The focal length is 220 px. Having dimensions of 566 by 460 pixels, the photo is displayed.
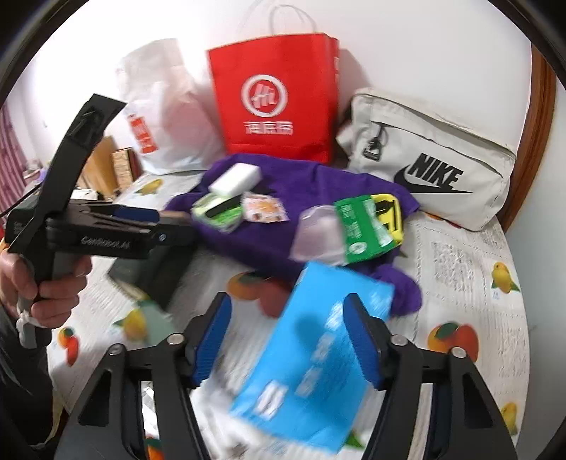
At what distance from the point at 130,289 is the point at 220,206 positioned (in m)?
0.18

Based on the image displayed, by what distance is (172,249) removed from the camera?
240 millimetres

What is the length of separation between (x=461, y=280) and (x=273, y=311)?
26.3cm

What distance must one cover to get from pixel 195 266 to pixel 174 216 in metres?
0.07

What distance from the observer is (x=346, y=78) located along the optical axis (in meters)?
0.35

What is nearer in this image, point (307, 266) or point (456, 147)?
point (307, 266)

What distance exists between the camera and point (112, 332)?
0.21 m

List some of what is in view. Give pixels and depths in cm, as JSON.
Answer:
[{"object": "blue packet", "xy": [314, 361], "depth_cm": 14.2}]

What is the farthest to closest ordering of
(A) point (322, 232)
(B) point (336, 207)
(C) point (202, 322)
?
1. (B) point (336, 207)
2. (A) point (322, 232)
3. (C) point (202, 322)

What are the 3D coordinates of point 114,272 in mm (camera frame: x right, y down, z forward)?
(-213, 40, 202)

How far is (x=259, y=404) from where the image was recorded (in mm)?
123

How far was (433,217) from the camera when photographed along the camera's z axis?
1.066 ft

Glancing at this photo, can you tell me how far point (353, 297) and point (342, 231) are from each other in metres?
0.16

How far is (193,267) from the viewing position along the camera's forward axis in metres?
0.28

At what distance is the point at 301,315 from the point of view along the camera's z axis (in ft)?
0.56

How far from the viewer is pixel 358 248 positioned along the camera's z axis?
0.744 ft

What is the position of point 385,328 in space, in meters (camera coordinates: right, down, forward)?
(0.043, 0.039, 0.083)

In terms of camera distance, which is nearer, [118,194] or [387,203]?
[387,203]
